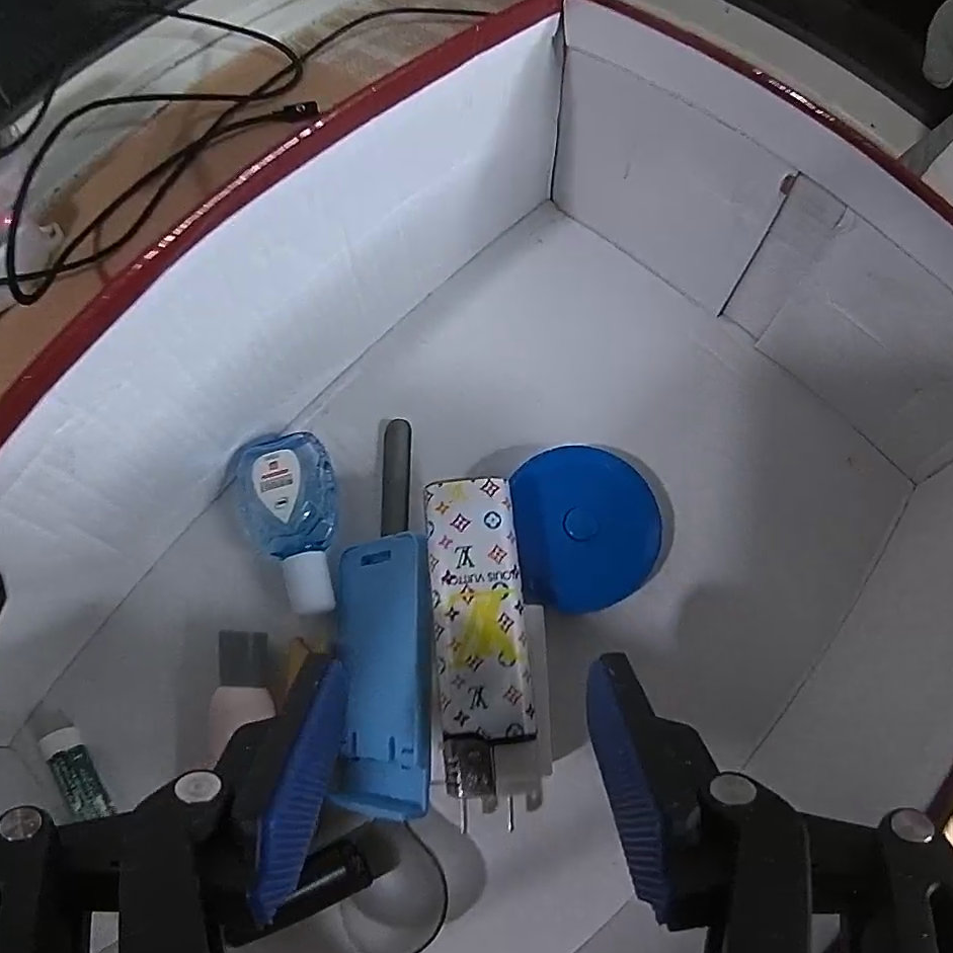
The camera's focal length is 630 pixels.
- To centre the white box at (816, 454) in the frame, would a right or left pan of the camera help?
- Right
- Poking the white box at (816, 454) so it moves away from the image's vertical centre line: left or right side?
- Left
